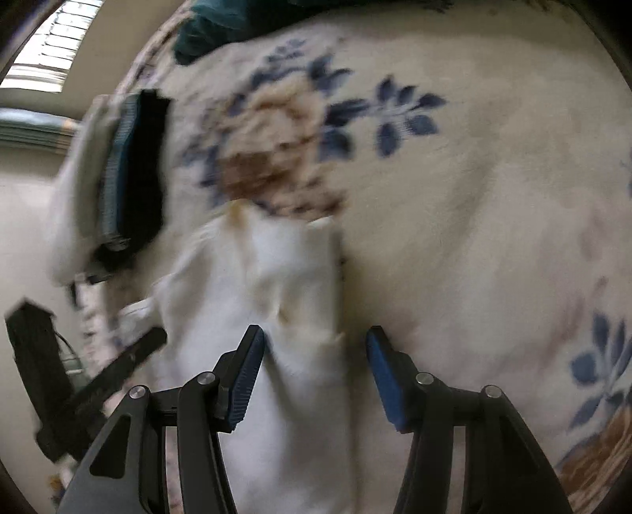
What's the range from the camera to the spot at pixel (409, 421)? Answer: 61 millimeters.
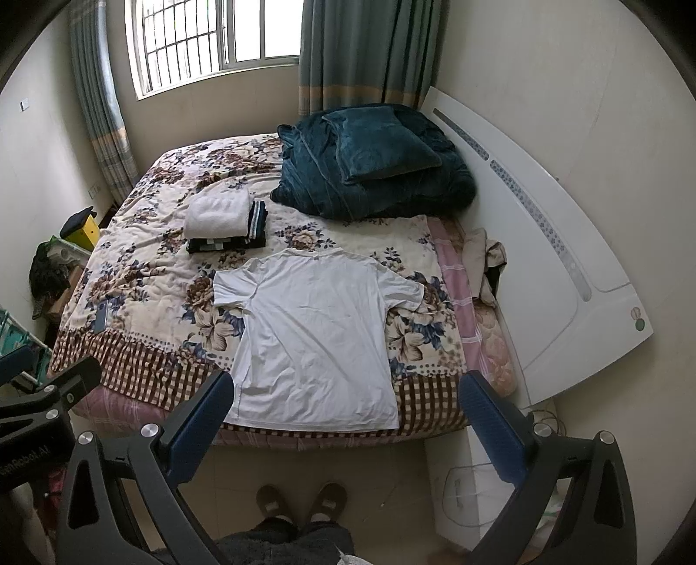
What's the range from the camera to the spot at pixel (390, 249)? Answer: 983 millimeters.
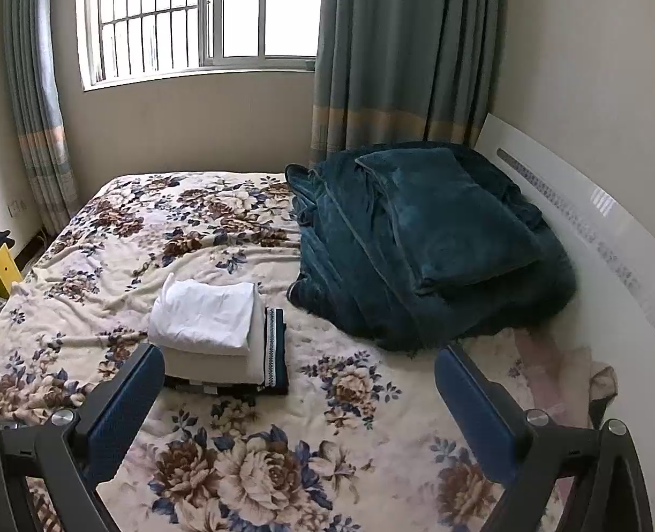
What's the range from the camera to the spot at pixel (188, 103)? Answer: 1447 millimeters.
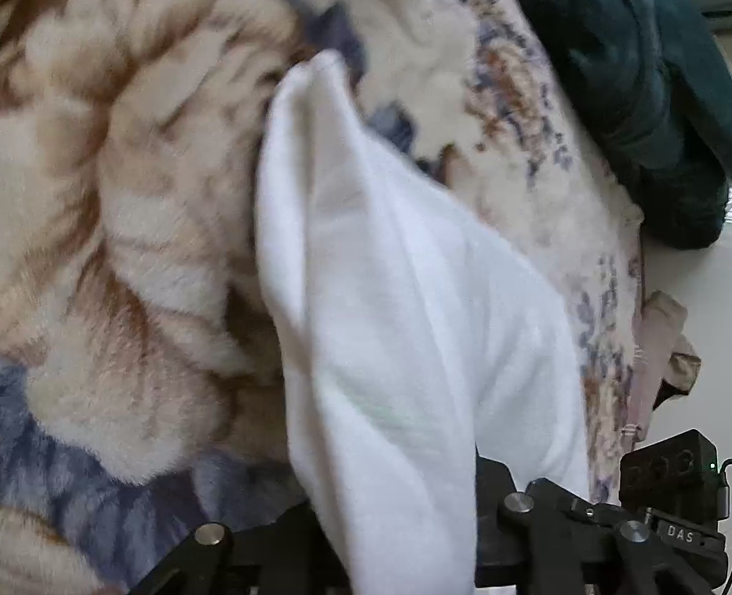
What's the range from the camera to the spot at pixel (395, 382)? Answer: 77 millimeters.
